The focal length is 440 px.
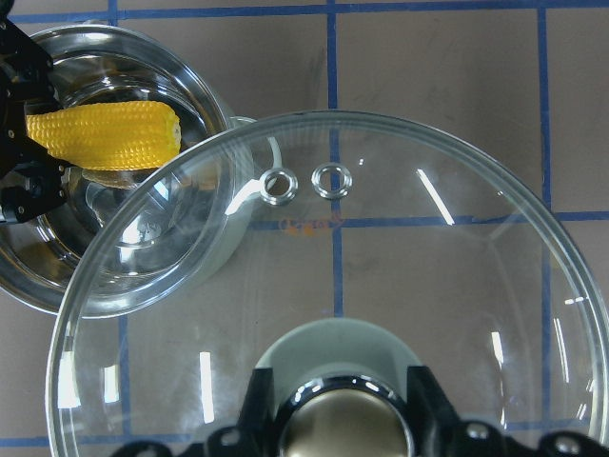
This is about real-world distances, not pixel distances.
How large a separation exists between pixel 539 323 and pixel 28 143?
460mm

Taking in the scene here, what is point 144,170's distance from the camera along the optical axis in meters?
0.42

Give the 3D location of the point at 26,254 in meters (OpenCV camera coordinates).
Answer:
(-0.252, 0.026, 0.388)

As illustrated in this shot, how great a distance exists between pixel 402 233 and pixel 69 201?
34.7 centimetres

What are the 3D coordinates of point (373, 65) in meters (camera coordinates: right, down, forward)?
(0.070, -0.178, 0.488)

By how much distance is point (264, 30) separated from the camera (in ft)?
1.59

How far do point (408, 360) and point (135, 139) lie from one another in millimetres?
318

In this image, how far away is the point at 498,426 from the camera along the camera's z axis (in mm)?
405

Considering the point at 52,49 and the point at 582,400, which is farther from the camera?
the point at 52,49

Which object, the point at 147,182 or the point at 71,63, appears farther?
the point at 71,63

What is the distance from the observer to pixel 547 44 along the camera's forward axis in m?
0.49

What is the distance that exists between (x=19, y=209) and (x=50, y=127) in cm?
10.5

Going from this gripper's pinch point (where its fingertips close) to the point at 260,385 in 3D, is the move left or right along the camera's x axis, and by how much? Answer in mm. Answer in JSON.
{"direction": "left", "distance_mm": 27}

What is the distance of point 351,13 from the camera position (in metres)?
0.49

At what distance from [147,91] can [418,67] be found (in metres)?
0.29

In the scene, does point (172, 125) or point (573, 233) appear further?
point (573, 233)

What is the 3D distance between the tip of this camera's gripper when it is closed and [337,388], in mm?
31

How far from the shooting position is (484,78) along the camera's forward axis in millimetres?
489

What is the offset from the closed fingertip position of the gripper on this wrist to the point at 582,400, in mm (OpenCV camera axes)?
(111, 18, 36)

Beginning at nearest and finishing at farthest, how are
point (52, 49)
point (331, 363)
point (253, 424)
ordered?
point (253, 424)
point (331, 363)
point (52, 49)

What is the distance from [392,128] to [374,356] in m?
0.10

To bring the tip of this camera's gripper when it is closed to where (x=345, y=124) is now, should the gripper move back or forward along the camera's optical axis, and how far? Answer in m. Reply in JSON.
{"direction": "forward", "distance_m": 0.033}

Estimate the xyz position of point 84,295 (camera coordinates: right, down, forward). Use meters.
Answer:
(-0.097, 0.030, 0.188)

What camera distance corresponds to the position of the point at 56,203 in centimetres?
31.6

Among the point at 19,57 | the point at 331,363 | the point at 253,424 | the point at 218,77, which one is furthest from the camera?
the point at 218,77

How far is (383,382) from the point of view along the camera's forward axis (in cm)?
13.6

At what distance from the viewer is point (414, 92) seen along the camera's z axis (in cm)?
48.9
